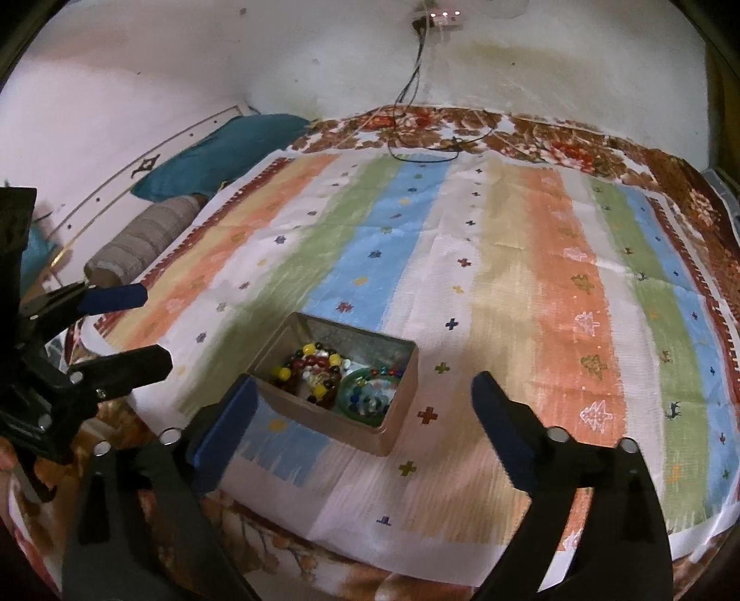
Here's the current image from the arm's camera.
- Is the spot at [181, 345] more than 20 centimeters from where the picture was taken?
- Yes
- Tell me by how much the teal pillow located at [218, 153] is farther from the camera than the spot at [304, 475].
- 54.1 centimeters
- Would the striped cloth located at [532, 259] be farther from the viewpoint than the grey bolster located at [139, 245]?
- No
- Given the spot at [531, 109] and the spot at [382, 251], return the one farther from the camera.
- The spot at [531, 109]
- Report the depth value at the spot at [419, 306].
- 35.4 centimeters
- If I'm looking through this camera, how far away is the spot at [522, 427]?
- 7.3 centimeters
- What's the z-distance of the spot at [305, 156] from the camera?
- 84.3 centimeters
